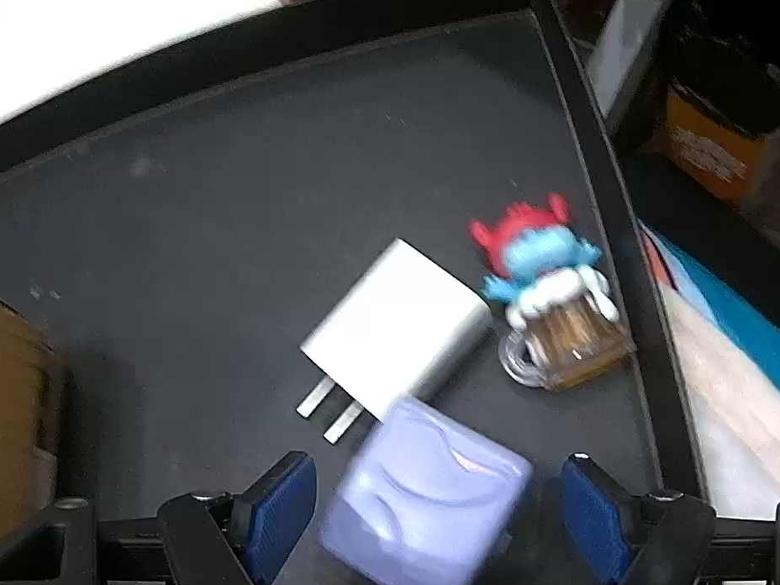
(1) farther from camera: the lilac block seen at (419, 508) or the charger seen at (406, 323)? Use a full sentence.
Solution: Out of the lilac block seen at (419, 508) and the charger seen at (406, 323), the one further from the camera is the charger.
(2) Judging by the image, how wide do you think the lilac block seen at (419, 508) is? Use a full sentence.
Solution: The true width of the lilac block seen at (419, 508) is 1.5 inches.
